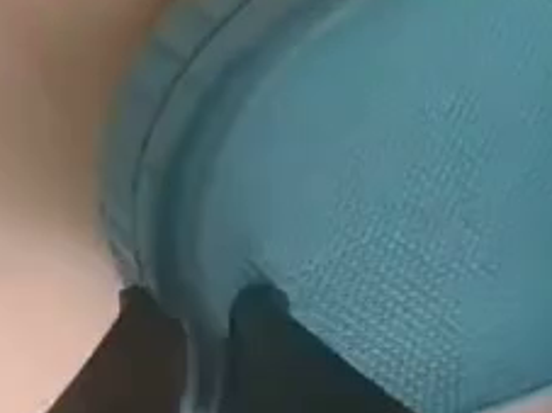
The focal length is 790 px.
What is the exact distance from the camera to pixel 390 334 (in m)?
0.141

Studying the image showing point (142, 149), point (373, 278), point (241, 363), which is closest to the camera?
point (241, 363)

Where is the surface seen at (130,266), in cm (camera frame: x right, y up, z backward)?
(-2.1, -0.9, -11.4)

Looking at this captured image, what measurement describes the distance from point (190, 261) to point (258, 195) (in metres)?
0.016

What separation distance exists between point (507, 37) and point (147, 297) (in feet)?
0.219

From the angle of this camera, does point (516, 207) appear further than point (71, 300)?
Yes

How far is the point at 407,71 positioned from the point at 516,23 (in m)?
0.018

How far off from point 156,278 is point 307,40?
3.8 cm

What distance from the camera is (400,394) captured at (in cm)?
14.7

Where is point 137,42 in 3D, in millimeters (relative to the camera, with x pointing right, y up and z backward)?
(-19, 22, -105)

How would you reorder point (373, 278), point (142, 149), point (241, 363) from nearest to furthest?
point (241, 363), point (142, 149), point (373, 278)

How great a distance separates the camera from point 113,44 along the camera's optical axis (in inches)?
4.11

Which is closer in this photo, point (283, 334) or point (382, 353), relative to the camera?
point (283, 334)

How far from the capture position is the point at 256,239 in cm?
12.1

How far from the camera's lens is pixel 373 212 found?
0.422ft

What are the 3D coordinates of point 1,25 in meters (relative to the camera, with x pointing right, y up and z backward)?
(-0.036, 0.024, -0.097)

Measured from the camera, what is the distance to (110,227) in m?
0.114

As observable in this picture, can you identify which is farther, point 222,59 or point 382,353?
point 382,353

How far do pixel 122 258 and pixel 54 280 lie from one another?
12 millimetres

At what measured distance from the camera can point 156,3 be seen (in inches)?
4.09

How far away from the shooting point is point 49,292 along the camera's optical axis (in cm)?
11.8

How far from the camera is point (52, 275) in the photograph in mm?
117

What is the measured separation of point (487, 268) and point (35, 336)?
7.7 cm
